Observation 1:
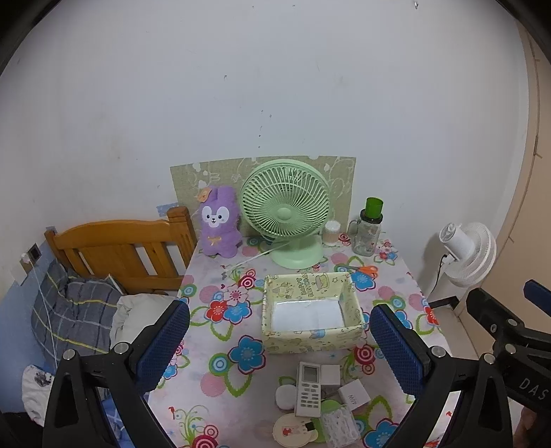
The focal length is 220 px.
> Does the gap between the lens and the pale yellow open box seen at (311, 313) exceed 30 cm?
Yes
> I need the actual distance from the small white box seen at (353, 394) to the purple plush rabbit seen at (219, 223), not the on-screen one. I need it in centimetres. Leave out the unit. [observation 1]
57.0
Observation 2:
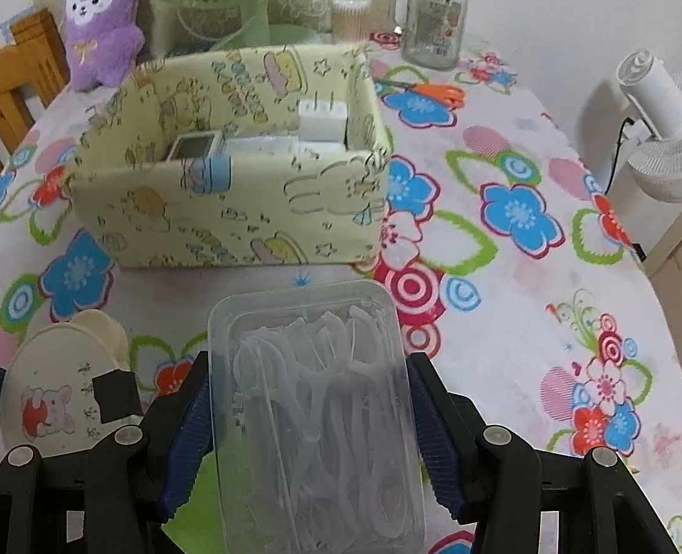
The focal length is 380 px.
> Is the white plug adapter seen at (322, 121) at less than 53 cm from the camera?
Yes
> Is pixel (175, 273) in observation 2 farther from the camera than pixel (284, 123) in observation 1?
No
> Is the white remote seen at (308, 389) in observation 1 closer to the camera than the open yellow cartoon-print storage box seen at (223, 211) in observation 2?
No
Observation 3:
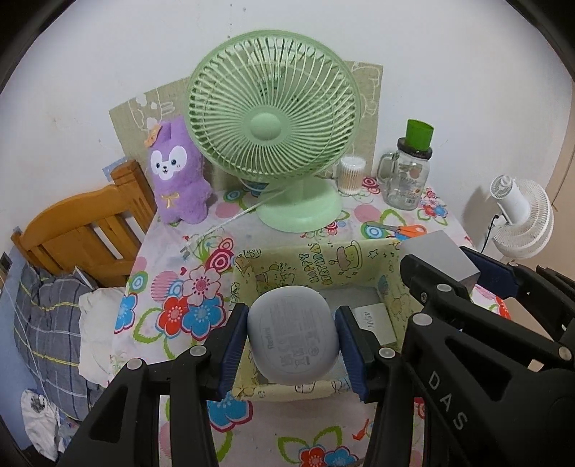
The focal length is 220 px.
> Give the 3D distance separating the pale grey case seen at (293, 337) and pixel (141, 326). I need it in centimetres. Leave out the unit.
32.4
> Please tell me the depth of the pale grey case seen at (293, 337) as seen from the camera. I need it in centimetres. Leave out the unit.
9.6
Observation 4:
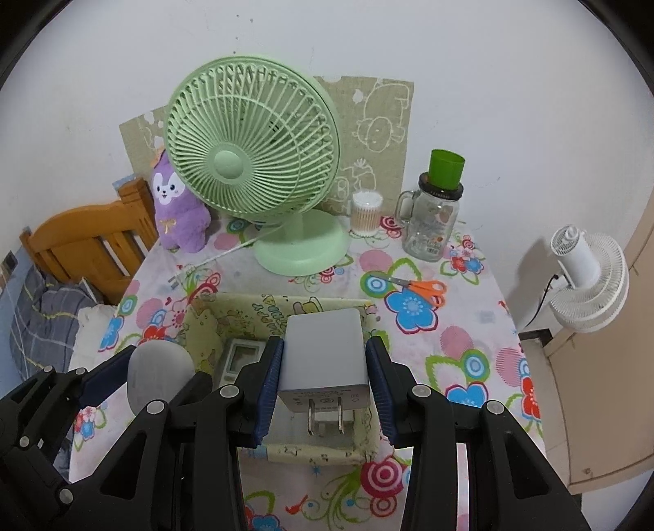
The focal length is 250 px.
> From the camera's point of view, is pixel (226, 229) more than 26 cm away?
Yes
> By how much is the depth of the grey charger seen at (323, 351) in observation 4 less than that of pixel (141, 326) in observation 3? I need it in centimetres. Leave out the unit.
17.4
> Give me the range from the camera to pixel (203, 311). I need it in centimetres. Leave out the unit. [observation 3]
30.3
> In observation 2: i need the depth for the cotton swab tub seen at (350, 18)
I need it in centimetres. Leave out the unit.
43.2
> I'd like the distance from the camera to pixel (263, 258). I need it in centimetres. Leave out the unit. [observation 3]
25.2
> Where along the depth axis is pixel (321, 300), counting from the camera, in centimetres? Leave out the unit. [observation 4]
25.1
